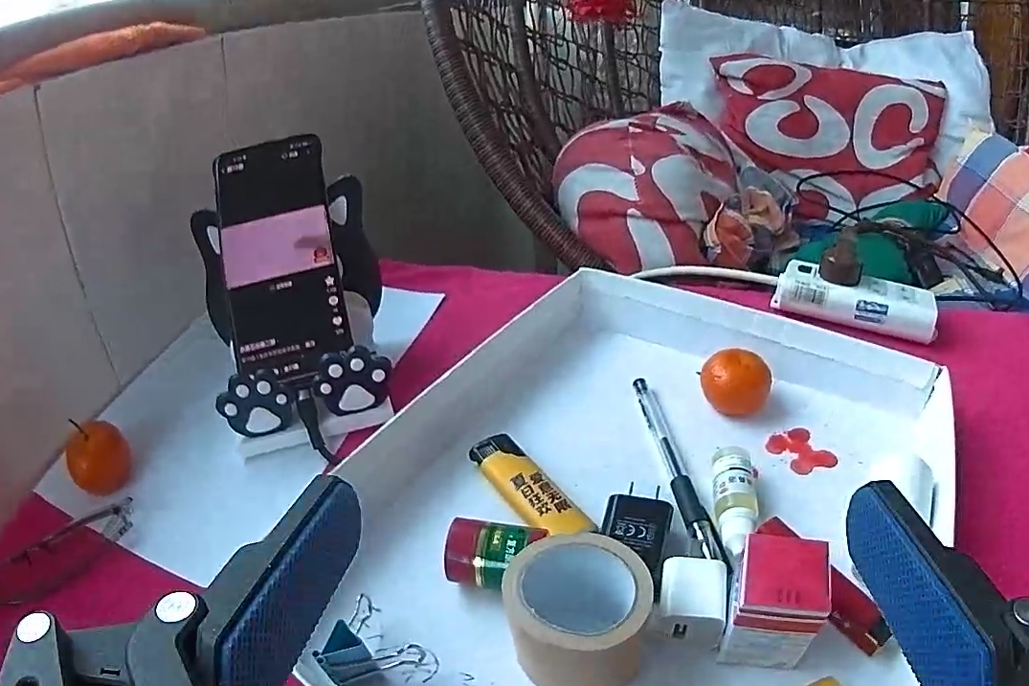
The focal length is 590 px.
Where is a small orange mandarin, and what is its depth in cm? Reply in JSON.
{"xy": [734, 380], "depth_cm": 32.5}
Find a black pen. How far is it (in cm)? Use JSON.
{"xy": [667, 455], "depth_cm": 30.2}
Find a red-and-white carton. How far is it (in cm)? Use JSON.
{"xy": [778, 599], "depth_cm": 18.0}
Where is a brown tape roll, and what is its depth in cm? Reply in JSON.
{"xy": [576, 613], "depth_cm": 18.3}
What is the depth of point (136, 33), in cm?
29.3
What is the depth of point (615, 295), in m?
0.399
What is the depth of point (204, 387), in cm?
34.7
